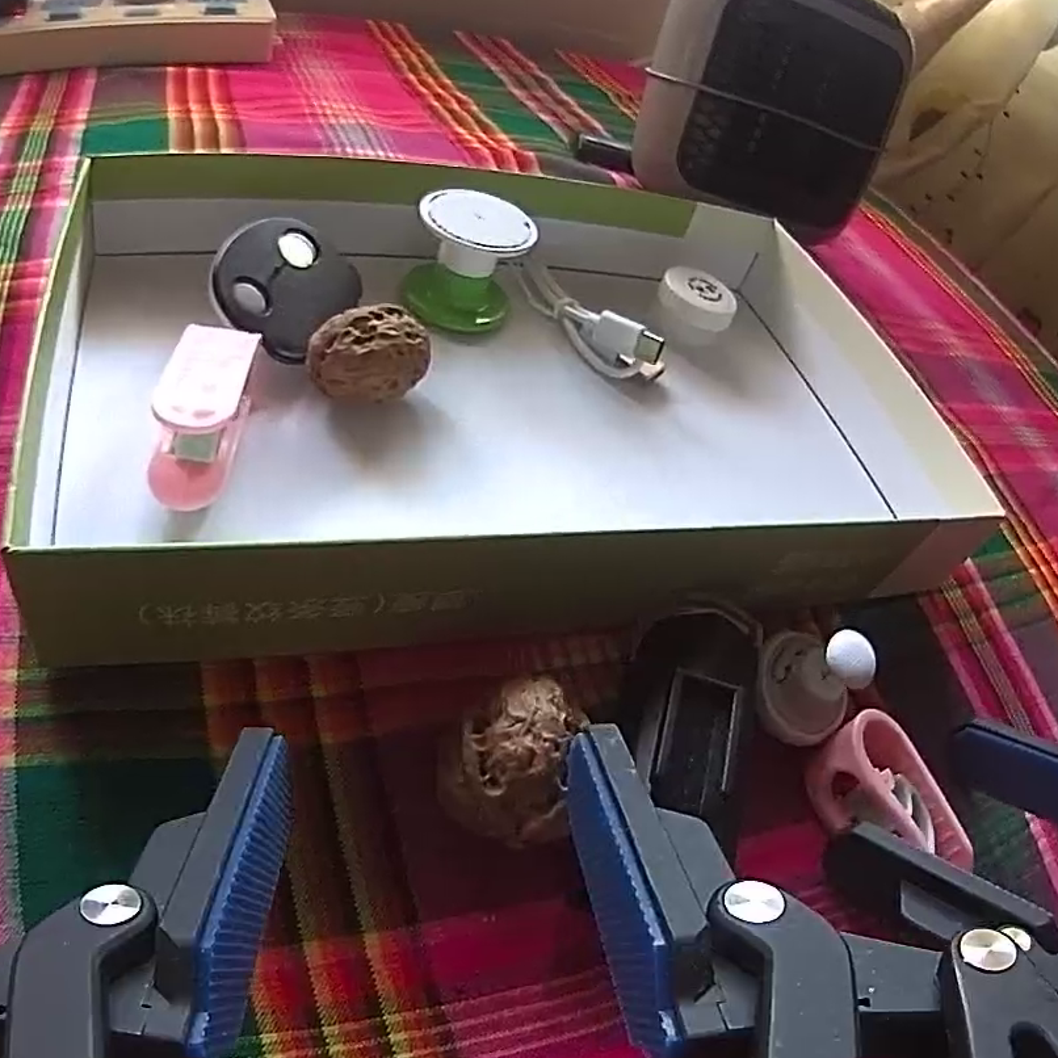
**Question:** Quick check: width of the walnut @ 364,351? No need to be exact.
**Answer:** 29 millimeters

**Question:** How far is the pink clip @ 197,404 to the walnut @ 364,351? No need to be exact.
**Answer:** ~45 millimeters

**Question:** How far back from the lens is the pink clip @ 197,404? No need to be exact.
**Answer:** Estimated at 156 millimeters.

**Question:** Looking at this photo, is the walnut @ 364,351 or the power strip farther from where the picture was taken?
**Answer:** The power strip is further away.

